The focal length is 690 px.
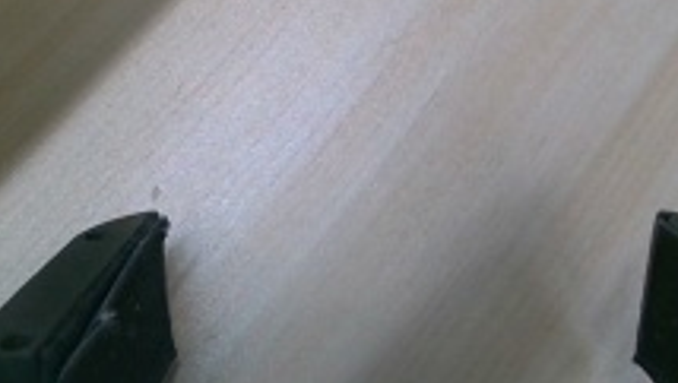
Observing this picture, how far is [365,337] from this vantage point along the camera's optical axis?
10.7cm

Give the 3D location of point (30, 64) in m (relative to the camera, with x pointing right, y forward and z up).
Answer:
(-0.051, 0.113, 0.021)

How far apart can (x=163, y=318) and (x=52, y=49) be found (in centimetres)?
5.3

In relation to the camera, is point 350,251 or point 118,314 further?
point 350,251

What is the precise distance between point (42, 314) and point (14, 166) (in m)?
0.049

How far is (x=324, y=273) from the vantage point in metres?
0.109

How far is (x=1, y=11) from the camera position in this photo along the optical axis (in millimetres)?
115

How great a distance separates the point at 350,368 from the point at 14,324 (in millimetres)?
54

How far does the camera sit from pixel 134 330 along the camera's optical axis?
3.08 inches

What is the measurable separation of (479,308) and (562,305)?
14 millimetres

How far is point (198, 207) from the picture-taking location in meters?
0.110

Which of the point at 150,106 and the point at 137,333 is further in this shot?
the point at 150,106

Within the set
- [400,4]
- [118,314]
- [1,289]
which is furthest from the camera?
[400,4]

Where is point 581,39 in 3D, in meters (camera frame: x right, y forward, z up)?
(0.045, 0.128, 0.028)

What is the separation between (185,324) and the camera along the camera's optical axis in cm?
10.4

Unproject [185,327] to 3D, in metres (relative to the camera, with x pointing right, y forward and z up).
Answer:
(-0.023, 0.104, -0.021)

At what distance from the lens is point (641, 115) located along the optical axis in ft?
0.409

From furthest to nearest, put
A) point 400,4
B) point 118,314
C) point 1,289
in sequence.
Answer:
point 400,4
point 1,289
point 118,314

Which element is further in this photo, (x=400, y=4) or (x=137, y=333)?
(x=400, y=4)

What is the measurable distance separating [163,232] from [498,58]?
6.8cm

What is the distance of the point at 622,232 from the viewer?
4.64 inches

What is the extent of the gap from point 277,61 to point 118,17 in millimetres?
28

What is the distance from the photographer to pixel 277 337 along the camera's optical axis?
0.346ft
